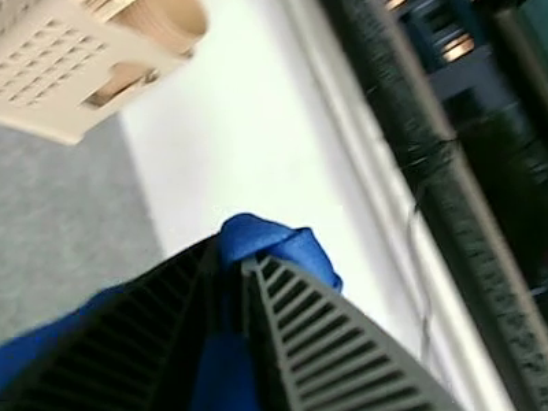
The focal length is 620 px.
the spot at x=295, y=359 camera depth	9.5 centimeters
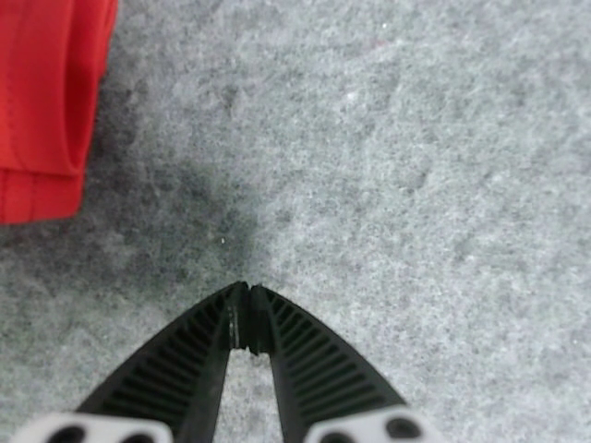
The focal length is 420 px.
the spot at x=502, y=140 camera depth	13.1 centimeters
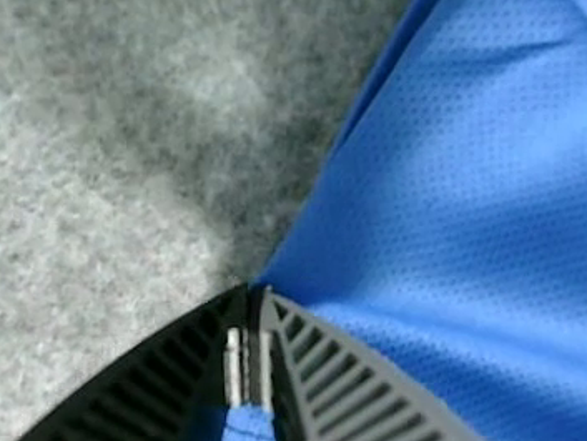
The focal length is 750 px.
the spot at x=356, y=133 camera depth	12.2 centimeters
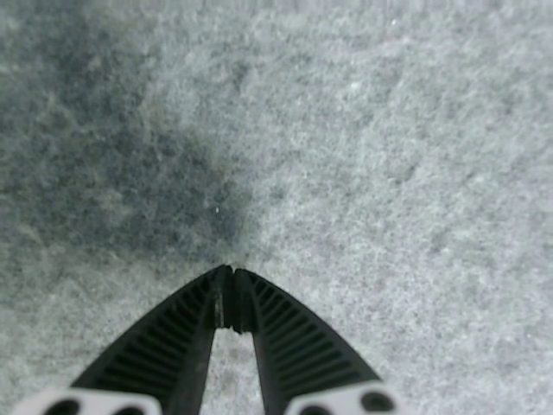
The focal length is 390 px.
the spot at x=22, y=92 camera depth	13.1 centimeters
